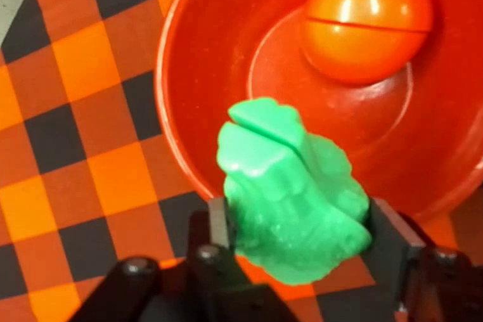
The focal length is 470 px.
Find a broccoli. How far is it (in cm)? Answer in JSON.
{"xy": [297, 199], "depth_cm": 14.0}
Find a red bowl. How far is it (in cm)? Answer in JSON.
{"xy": [198, 73], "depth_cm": 25.1}
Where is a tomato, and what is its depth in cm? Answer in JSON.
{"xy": [367, 21], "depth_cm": 21.0}
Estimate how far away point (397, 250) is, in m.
0.14
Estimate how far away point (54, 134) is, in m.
0.32
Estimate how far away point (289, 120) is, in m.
0.14
